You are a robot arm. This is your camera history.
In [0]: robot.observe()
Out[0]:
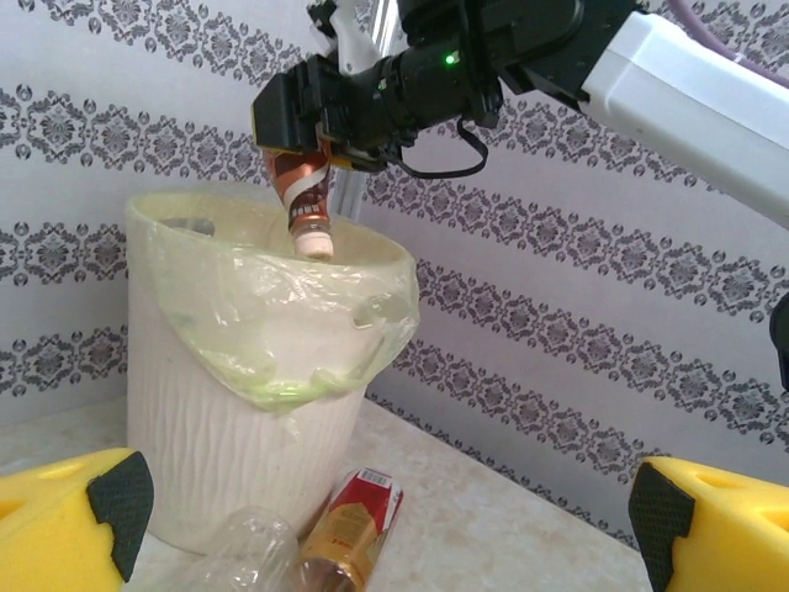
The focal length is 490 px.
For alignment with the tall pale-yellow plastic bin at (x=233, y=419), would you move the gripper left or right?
Left.
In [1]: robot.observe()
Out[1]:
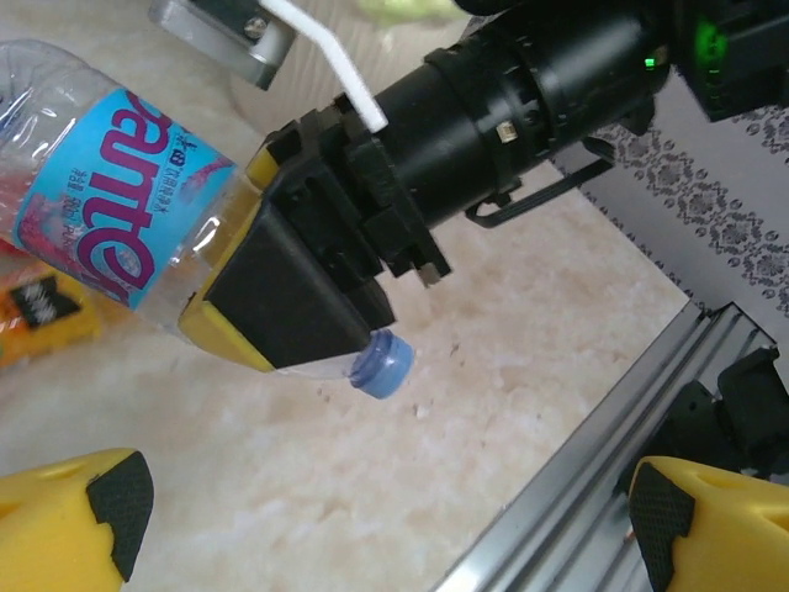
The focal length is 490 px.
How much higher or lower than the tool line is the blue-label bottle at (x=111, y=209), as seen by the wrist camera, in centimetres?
Up: 2.7 cm.
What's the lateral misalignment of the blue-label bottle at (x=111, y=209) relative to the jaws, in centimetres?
Left: 9.6 cm.
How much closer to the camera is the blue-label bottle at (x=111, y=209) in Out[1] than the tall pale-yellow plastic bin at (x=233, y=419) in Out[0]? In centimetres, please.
22.6 cm.
